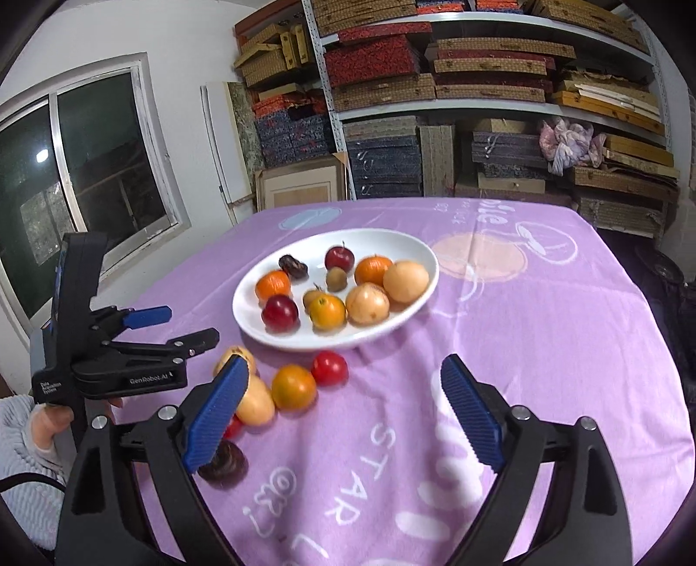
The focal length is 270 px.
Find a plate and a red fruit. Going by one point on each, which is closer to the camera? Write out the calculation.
Plate: pixel (366, 242), depth ≈ 41.9 cm
Red fruit: pixel (329, 368), depth ≈ 22.1 cm
Compare the depths: 22.1 < 41.9
Answer: red fruit
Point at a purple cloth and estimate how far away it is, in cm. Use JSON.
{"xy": [373, 478], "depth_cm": 15.4}
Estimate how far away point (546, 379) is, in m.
0.179
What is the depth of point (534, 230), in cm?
40.4
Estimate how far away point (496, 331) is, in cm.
24.4
